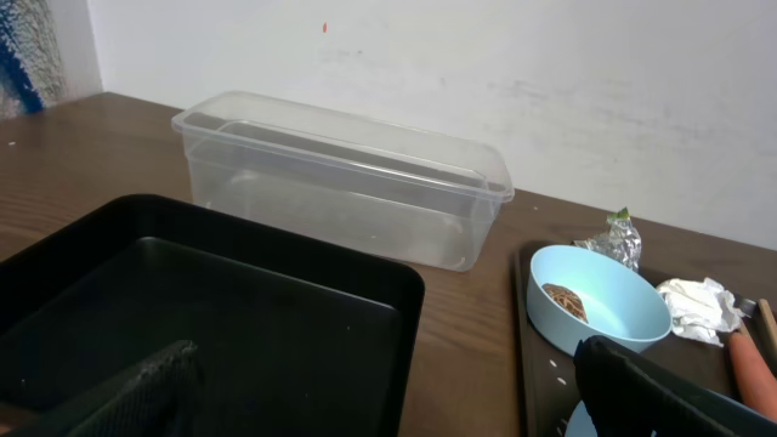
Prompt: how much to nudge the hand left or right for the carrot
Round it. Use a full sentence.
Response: The left/right displacement of the carrot relative to the tool tip is 11 inches to the right.

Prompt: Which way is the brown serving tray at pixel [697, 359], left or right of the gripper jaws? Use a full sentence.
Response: Relative to the end effector, the brown serving tray falls on the right.

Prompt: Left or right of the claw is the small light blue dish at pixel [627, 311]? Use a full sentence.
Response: In the photo, the small light blue dish at pixel [627, 311] is found to the right of the gripper.

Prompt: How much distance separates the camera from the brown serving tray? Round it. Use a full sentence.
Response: The camera is separated from the brown serving tray by 14 inches.

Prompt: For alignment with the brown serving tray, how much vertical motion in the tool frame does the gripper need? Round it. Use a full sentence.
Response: Relative to where the jaws point in the wrist view, the brown serving tray is 8 inches down.

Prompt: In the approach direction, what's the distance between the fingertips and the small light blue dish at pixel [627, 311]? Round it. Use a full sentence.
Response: Looking down the gripper's axis, the fingertips are behind the small light blue dish at pixel [627, 311] by 9 inches.

